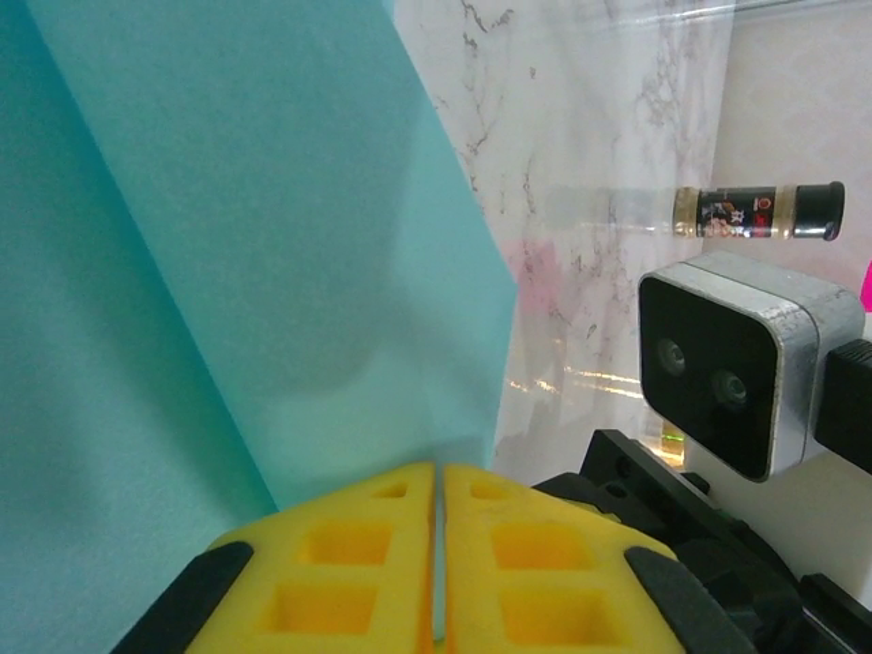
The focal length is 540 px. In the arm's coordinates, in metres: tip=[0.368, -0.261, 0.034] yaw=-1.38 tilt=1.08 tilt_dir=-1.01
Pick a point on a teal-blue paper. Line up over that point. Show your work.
Teal-blue paper: pixel (270, 139)
Where the gripper would land: (338, 460)
Error right in the picture ≈ -0.020 m
Error up in the picture ≈ 0.058 m
Picture right, in the arm's axes = (cos(yaw), sin(yaw)) = (cos(-1.38), sin(-1.38)) = (0.190, -0.982)
Picture up, in the arm's axes = (-sin(yaw), cos(yaw)) = (0.982, 0.190)
Move = error right * picture right + error up * picture up = -0.020 * (0.190, -0.982) + 0.058 * (0.982, 0.190) = (0.053, 0.031) m
Target = tip + move = (0.368, -0.261) + (0.053, 0.031) = (0.421, -0.230) m
Length of the move = sqrt(0.053^2 + 0.031^2) = 0.061 m
Lined up before the move (within 0.02 m)? 0.061 >= 0.02, so no
